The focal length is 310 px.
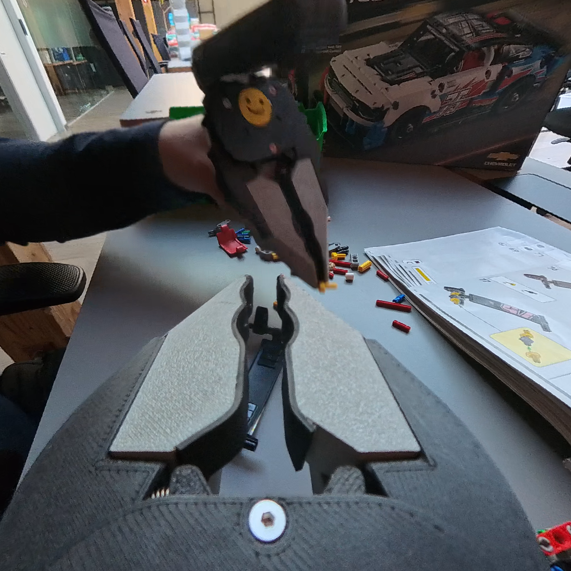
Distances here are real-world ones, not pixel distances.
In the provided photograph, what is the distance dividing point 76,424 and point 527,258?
430mm

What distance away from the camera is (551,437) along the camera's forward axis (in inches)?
7.92

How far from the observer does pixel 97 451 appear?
0.193 ft

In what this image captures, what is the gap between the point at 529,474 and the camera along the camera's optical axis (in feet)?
0.600

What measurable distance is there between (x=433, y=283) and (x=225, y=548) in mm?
316

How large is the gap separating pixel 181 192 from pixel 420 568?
0.313 m

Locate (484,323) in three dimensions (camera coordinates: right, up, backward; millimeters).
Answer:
(156, -32, -254)

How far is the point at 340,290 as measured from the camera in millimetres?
322

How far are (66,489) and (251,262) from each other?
31.7 cm

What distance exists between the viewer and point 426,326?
280 mm

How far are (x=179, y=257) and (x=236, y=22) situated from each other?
24.5 cm

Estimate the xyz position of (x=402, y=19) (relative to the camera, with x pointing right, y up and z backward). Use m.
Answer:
(0.177, 0.403, -0.520)

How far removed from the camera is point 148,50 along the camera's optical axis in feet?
8.696

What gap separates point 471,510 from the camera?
54mm

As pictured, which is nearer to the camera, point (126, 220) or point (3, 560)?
point (3, 560)

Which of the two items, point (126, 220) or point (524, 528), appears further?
point (126, 220)

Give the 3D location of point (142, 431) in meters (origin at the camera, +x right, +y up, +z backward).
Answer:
(-0.031, -0.032, -0.063)

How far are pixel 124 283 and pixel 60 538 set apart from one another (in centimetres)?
32.1

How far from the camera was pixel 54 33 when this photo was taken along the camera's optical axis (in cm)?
473.5

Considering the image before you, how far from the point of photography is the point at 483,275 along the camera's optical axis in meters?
0.329
